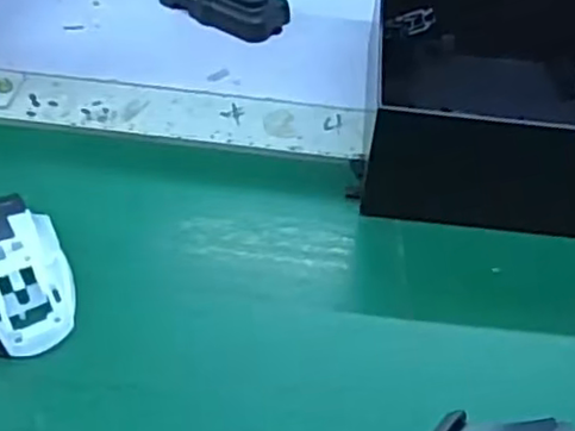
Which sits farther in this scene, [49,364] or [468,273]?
[468,273]

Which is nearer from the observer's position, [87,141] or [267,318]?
[267,318]

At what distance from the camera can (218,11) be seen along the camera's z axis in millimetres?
614

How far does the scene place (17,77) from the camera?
22.02 inches

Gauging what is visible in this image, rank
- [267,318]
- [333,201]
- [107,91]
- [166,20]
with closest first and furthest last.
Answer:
1. [267,318]
2. [333,201]
3. [107,91]
4. [166,20]

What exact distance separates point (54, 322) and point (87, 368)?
0.107ft

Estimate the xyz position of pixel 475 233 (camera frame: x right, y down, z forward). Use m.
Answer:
(0.118, 0.012, 0.488)

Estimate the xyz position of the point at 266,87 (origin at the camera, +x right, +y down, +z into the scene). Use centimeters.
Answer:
(-1.6, -9.5, 57.2)

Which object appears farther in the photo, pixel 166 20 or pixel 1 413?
pixel 166 20

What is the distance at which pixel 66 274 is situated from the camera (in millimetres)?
432

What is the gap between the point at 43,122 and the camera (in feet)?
1.754

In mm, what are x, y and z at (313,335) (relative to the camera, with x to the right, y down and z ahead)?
(14, 66, 427)

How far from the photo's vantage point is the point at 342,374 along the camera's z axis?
410 millimetres

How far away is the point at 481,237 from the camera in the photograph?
0.486 meters

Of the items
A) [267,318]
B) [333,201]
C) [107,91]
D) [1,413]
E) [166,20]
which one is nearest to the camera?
[1,413]

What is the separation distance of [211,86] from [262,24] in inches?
2.96

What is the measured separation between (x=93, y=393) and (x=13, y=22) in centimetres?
34.2

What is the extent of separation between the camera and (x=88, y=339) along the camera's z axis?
0.422 meters

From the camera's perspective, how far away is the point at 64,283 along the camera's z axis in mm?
429

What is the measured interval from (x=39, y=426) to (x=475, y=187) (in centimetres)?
28.5

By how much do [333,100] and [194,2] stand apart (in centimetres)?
15.1

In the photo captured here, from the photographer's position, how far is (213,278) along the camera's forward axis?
1.486 feet

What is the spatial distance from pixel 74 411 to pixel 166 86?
26.5 centimetres
